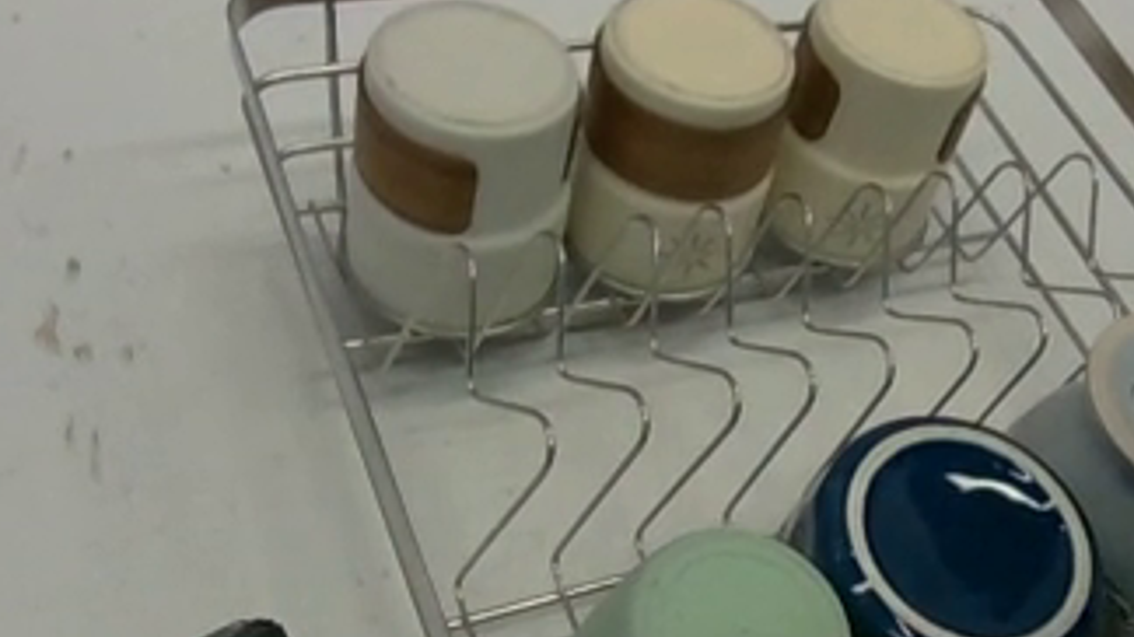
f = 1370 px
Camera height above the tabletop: 0.39 meters
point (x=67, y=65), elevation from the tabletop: 0.00 meters
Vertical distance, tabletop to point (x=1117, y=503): 0.10 meters
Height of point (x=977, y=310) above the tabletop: 0.00 meters
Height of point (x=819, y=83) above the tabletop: 0.09 meters
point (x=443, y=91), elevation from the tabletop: 0.11 meters
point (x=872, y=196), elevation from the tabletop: 0.06 meters
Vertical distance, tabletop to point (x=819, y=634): 0.13 meters
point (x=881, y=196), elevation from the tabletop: 0.06 meters
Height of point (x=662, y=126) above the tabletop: 0.10 meters
